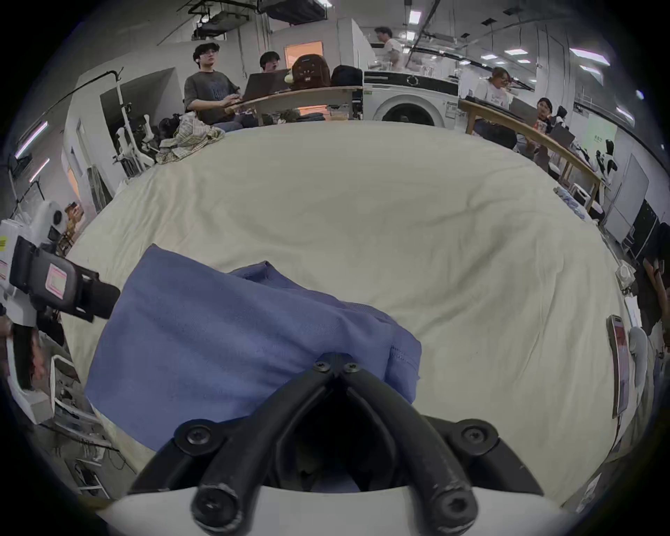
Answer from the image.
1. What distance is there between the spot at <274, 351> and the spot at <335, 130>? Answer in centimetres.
64.6cm
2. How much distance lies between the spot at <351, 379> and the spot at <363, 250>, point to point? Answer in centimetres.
12.6cm
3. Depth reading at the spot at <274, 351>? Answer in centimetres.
10.8cm
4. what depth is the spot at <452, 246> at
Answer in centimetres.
18.0cm
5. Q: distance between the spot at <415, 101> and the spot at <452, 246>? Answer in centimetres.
121.3cm
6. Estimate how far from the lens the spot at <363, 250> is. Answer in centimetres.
18.3cm
